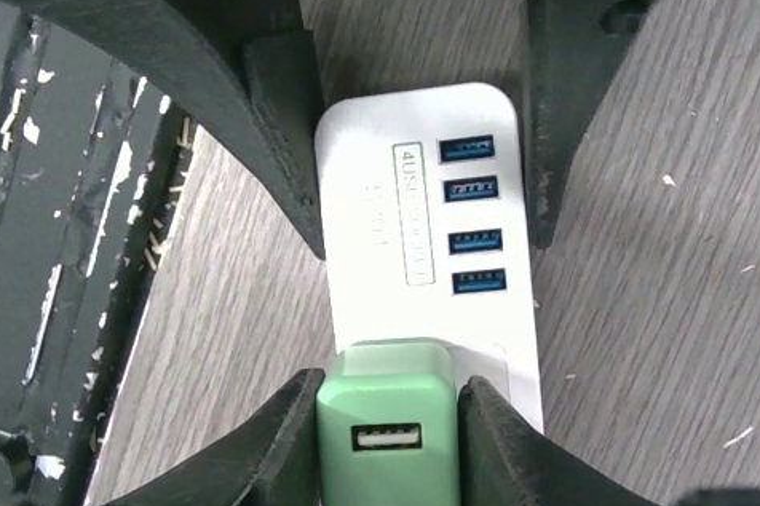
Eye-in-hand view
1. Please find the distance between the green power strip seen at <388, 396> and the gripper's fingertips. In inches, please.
1.1
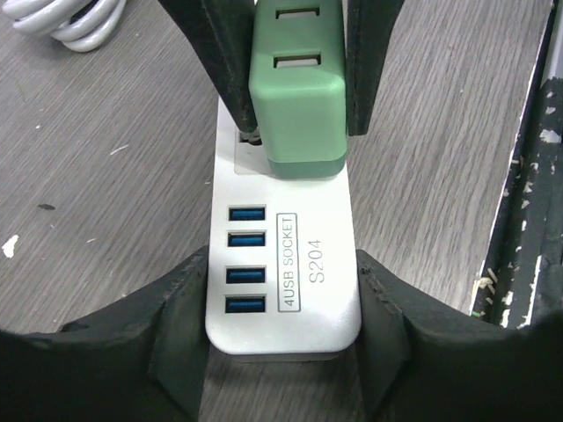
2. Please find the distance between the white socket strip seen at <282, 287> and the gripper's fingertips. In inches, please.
1.3
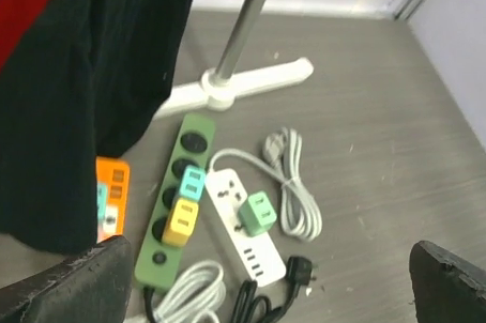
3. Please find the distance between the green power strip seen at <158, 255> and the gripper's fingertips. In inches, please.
15.6
